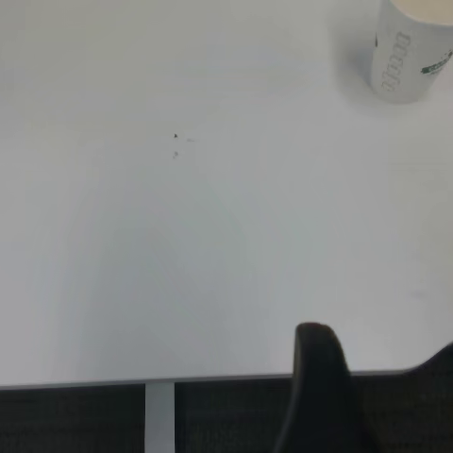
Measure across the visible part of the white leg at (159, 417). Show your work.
Physical size ~ 6.5 cm
Edges: (144, 417), (174, 417)
Size in the image = 174 - 144 = 30 px
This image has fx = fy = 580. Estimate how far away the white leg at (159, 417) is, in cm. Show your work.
Distance from the camera = focal length * physical size / size in the image = 580 * 6.5 / 30 = 125.7 cm
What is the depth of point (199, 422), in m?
1.297
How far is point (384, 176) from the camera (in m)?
0.543
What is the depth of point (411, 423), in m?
1.276
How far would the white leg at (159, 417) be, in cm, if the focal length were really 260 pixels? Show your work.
Distance from the camera = focal length * physical size / size in the image = 260 * 6.5 / 30 = 56.3 cm
